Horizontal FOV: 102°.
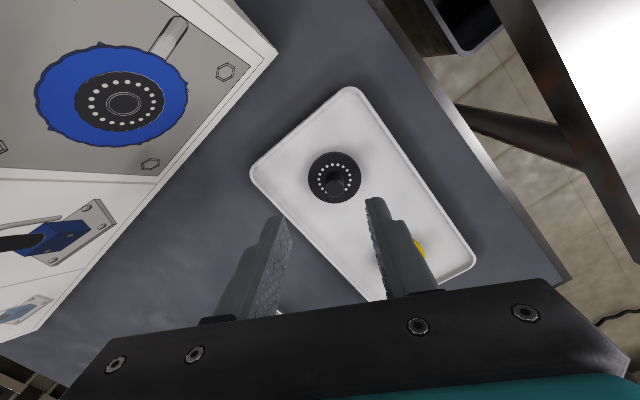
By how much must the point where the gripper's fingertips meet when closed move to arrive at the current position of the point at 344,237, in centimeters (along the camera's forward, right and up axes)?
(8.8, 1.9, -2.2)

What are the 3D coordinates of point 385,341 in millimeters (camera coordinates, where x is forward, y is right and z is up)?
(53, 13, -29)

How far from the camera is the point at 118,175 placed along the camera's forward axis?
183 mm

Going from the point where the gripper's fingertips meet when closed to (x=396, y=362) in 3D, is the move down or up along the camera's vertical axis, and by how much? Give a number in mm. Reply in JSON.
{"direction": "down", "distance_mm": 18}

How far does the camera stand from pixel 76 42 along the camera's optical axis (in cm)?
10.8

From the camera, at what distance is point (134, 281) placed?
278mm

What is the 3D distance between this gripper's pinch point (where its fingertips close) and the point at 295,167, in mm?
77

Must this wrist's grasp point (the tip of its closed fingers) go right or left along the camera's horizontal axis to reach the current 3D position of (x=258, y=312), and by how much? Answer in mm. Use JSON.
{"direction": "left", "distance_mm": 26}

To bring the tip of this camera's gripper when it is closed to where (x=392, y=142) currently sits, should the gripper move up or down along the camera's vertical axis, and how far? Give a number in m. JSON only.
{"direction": "up", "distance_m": 0.056}

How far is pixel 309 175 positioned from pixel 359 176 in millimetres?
40

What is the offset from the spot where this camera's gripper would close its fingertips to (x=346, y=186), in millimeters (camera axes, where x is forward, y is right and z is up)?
(59, 17, 24)

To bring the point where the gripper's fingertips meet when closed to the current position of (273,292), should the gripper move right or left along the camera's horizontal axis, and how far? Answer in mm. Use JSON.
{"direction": "left", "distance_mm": 24}

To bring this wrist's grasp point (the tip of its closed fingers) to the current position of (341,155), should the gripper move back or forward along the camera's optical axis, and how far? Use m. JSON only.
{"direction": "forward", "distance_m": 0.049}

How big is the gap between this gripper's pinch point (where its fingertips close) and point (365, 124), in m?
0.09

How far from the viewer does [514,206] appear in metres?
0.23

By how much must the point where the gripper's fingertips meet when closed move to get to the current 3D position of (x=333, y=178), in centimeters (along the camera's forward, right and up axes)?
(4.0, 0.6, 2.8)

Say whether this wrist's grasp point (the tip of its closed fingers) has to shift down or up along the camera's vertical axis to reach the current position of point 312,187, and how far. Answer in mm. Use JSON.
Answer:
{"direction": "up", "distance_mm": 23}

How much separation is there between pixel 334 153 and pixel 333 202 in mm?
42

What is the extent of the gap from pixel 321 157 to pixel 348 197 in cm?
4.1

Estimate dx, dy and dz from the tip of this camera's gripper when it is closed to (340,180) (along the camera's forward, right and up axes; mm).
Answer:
(39, 11, 27)
